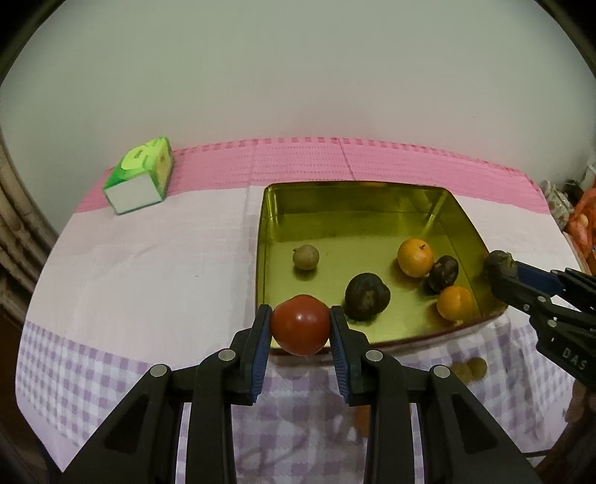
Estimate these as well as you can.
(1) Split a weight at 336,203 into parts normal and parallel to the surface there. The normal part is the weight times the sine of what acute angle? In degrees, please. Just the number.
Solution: 0
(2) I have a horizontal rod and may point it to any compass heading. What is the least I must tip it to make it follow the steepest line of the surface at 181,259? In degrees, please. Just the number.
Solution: 0
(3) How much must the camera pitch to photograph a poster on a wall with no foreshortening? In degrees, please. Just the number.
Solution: 51
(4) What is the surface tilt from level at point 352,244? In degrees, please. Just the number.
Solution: 0
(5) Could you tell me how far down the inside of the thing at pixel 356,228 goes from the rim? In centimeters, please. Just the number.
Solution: 4
